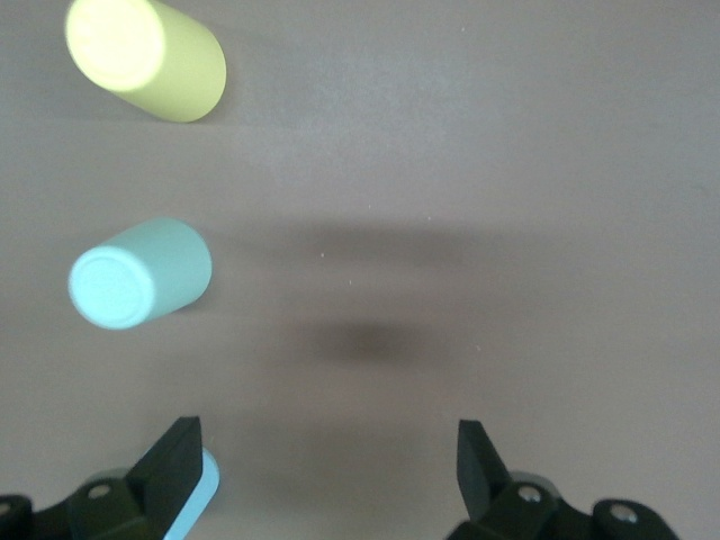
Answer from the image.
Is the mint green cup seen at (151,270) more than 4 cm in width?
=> yes
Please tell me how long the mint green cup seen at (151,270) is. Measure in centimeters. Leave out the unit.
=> 10.1
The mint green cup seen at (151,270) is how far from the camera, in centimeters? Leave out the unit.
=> 28.7
